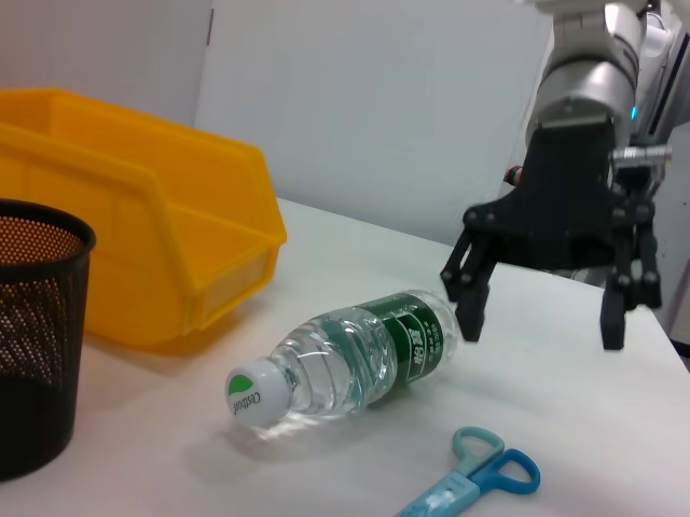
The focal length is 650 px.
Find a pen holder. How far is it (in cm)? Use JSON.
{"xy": [31, 345], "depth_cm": 27.7}
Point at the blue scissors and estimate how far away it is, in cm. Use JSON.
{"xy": [469, 485], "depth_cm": 34.4}
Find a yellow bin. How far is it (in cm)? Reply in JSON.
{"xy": [129, 248], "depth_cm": 38.1}
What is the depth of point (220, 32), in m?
0.812
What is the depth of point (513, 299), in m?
0.664
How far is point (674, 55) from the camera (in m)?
1.756
